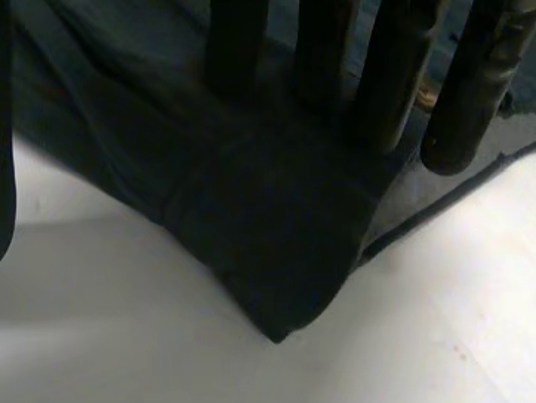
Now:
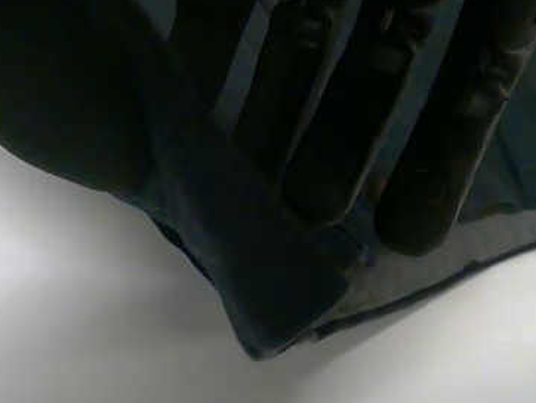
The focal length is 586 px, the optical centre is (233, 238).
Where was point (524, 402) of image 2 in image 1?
out of view
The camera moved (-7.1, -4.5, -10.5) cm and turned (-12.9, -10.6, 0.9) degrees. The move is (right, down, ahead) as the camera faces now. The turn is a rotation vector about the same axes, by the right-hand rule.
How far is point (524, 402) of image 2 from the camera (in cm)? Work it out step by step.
Same point in image 1: out of view, so can't triangulate
Depth ≈ 24.4 cm
